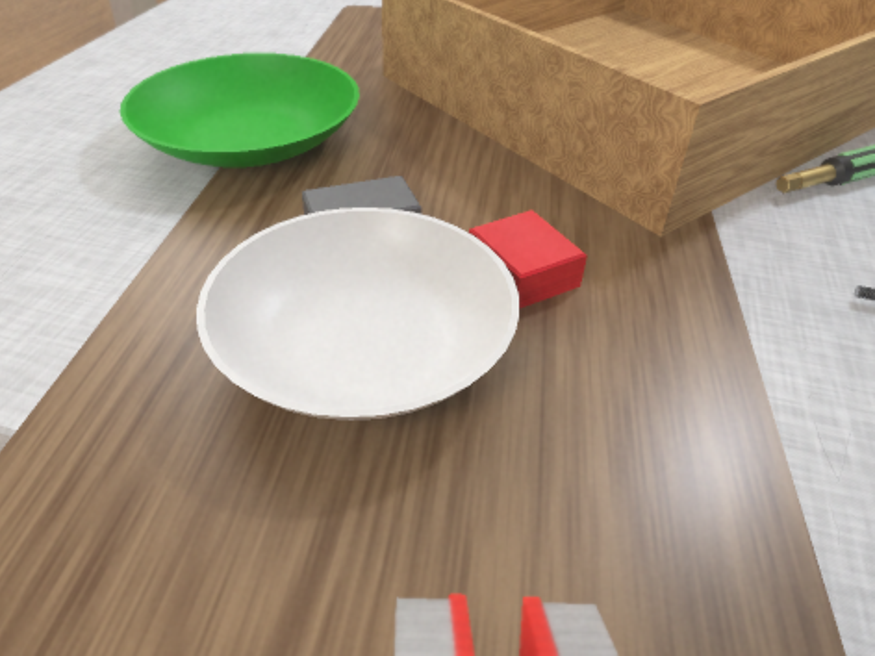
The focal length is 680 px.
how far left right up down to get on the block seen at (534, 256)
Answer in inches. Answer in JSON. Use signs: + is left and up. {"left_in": -2, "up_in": 1}
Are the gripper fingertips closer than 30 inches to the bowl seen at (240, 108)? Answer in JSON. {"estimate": true}
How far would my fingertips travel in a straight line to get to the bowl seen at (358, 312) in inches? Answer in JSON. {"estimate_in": 8}
